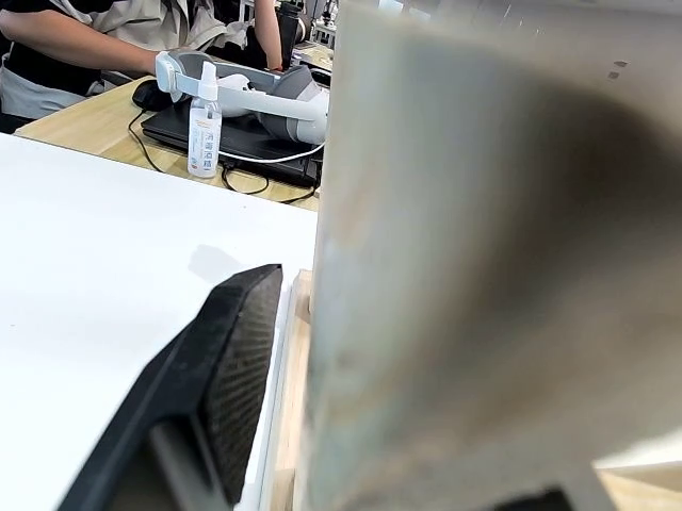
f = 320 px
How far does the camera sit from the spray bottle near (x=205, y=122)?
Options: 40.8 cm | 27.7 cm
40.8 cm
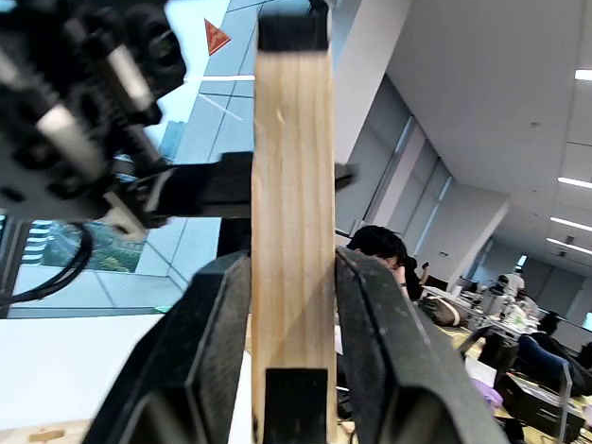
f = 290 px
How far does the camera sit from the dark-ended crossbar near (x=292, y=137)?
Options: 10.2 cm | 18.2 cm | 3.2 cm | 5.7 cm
10.2 cm
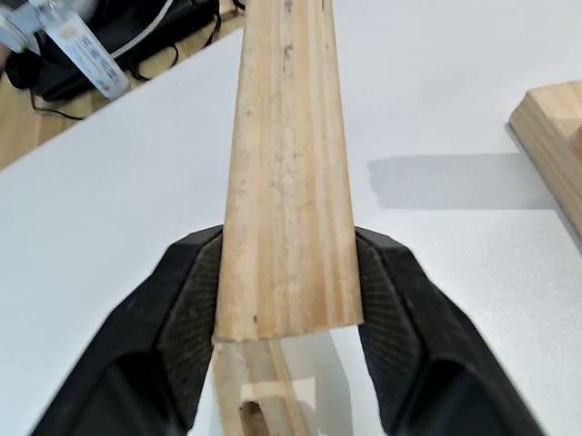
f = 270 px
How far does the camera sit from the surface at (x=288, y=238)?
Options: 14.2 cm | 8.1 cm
8.1 cm
